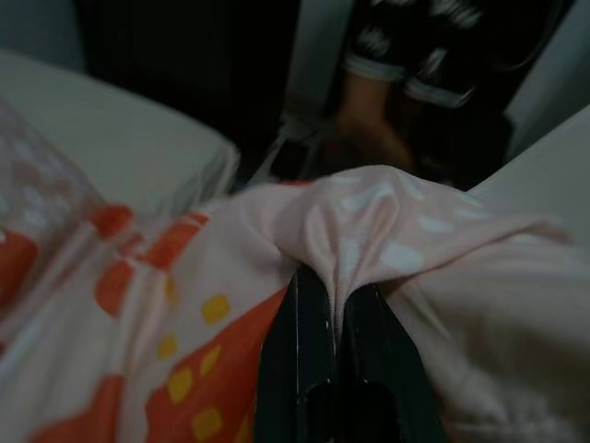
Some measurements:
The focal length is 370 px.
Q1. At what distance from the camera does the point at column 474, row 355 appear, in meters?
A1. Roughly 0.079 m

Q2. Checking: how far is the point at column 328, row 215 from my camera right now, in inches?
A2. Roughly 4.1 in

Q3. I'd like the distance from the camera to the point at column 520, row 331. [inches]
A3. Roughly 2.9 in

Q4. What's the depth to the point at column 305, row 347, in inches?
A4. Roughly 2.8 in

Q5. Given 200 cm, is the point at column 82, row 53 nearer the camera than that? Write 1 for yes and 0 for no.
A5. 1

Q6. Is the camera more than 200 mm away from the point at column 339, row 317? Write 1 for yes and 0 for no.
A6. 0

